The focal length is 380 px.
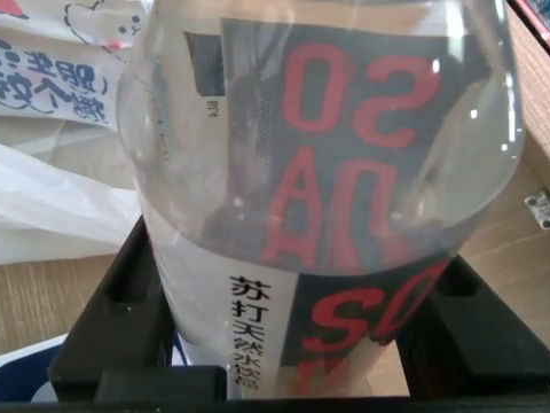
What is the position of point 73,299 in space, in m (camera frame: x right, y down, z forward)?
(-0.108, 0.050, 0.191)

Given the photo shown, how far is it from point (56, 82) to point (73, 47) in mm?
33

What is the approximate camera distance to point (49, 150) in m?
0.226

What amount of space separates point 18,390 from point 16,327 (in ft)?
0.223

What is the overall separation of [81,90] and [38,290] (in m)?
0.157

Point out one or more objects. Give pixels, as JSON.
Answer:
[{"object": "red-and-black label", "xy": [322, 171]}]

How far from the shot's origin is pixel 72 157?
0.773ft

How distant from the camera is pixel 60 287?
0.188 metres

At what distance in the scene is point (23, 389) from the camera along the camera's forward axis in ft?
0.357

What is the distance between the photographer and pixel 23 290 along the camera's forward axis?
0.567 feet

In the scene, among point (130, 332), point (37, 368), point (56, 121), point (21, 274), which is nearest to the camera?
point (130, 332)

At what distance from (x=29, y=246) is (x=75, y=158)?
91 millimetres

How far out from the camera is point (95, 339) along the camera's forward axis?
68 mm

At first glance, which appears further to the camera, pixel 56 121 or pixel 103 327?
pixel 56 121

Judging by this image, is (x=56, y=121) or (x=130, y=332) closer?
(x=130, y=332)

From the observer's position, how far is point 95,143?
0.254 metres

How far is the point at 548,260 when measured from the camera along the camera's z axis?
31.6 centimetres

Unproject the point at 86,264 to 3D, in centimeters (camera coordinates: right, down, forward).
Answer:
(-11.1, 3.4, 20.9)
